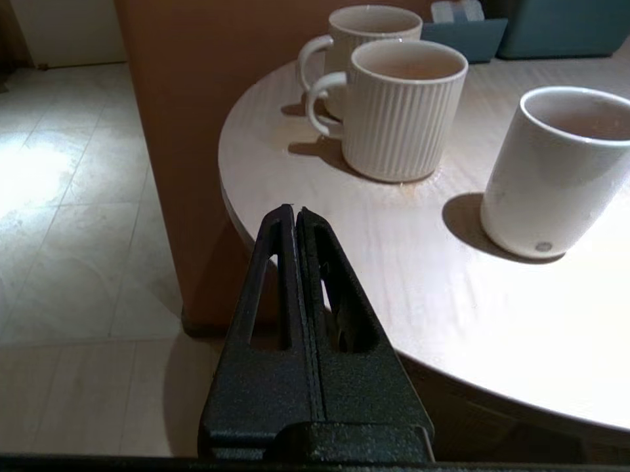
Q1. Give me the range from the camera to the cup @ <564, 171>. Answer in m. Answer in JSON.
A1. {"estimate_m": 0.257}

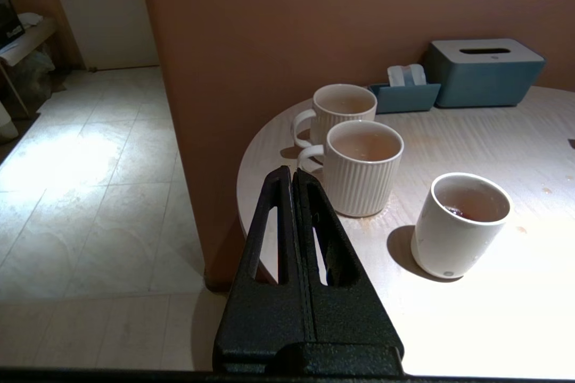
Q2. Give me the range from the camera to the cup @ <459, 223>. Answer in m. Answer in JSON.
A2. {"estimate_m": 0.326}

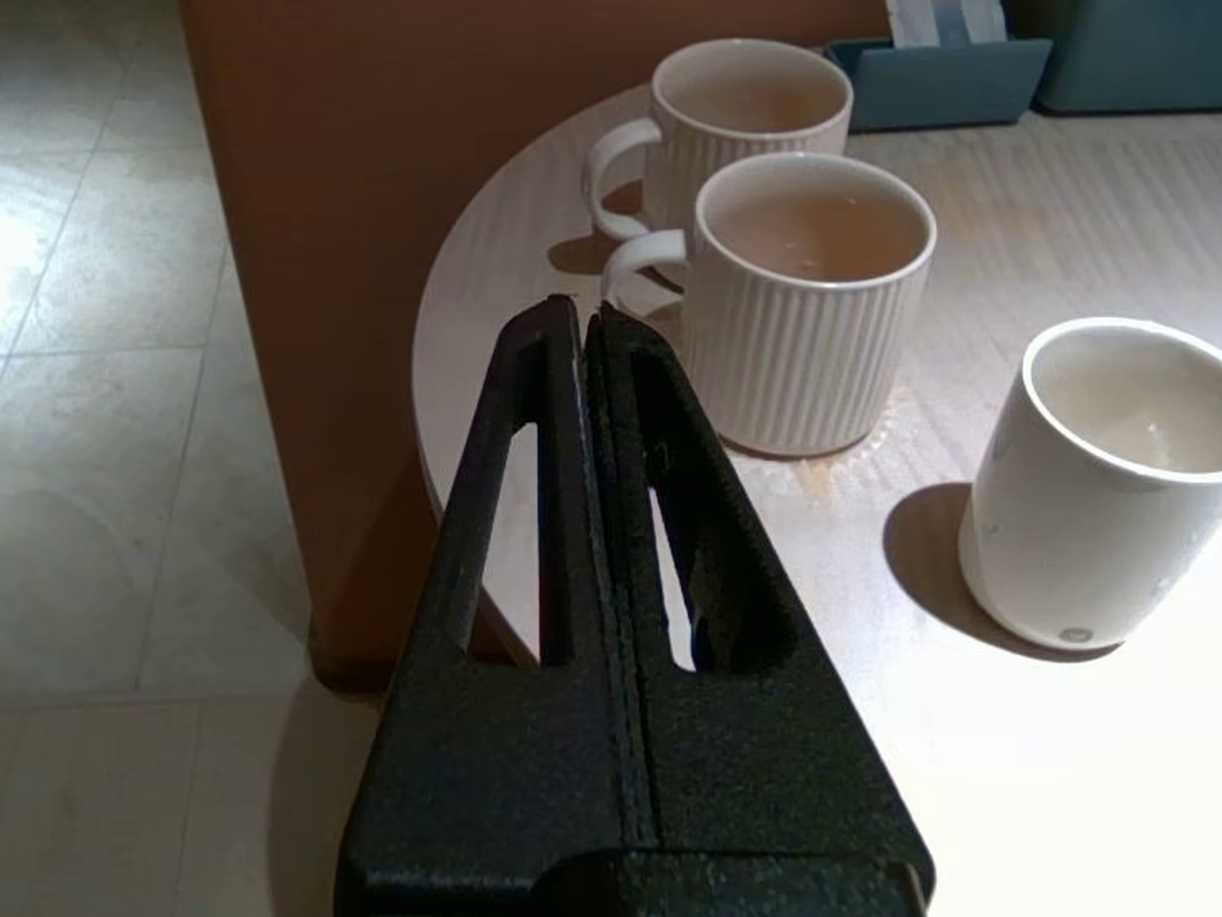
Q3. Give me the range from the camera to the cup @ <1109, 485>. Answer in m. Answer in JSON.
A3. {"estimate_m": 0.327}

